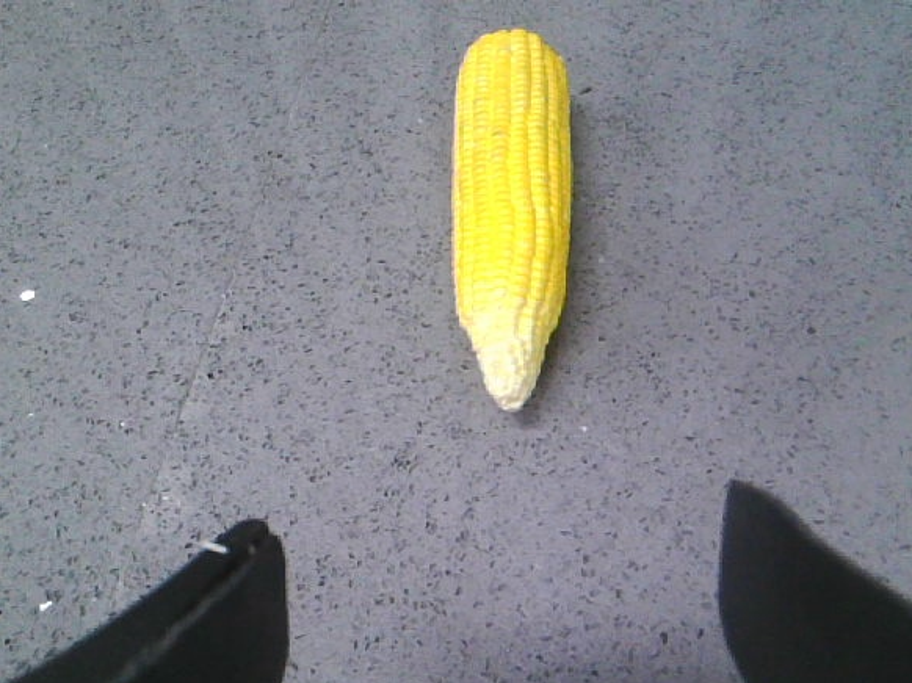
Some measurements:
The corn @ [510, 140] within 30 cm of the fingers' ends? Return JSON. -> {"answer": true}
